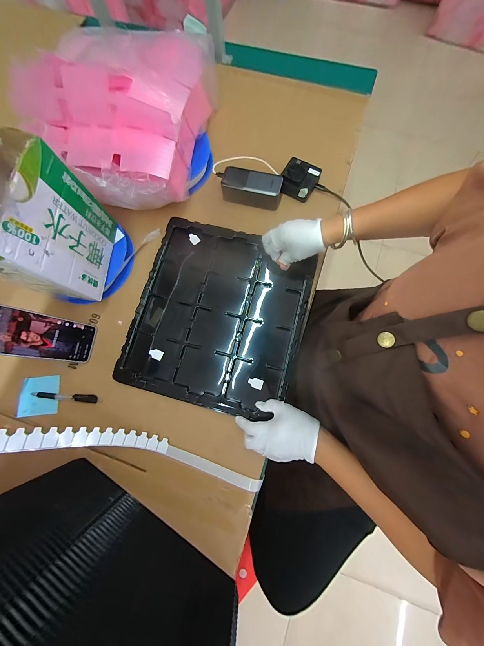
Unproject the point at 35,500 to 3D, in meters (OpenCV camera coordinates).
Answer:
(-0.292, 0.251, 0.330)

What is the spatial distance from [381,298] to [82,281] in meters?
0.516

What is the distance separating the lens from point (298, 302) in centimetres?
47.8

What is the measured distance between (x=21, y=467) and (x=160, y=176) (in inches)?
22.81

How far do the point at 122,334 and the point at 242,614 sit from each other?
1.448 metres

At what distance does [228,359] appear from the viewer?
0.464 metres

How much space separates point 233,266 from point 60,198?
30.7 centimetres

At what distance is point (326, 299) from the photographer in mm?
574

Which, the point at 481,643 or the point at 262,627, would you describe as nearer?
the point at 481,643

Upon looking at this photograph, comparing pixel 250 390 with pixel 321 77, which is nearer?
pixel 250 390

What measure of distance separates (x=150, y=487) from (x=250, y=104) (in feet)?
2.949

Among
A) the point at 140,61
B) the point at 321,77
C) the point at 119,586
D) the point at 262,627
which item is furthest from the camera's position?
the point at 262,627

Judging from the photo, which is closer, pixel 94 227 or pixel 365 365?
pixel 365 365

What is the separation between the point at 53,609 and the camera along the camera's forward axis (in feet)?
0.939

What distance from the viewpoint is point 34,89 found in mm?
413

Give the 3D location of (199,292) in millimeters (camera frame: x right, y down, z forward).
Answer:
(-89, -65, 491)

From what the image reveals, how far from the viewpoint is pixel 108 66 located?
0.398 metres

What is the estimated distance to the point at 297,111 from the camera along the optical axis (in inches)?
23.68

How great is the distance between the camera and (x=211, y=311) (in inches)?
19.08

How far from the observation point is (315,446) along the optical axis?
1.256ft

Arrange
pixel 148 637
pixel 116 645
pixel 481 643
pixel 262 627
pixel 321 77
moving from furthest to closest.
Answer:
pixel 262 627 → pixel 321 77 → pixel 148 637 → pixel 116 645 → pixel 481 643

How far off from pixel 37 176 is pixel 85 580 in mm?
590

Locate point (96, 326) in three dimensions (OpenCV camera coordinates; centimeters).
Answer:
(-31.4, 0.7, 50.4)
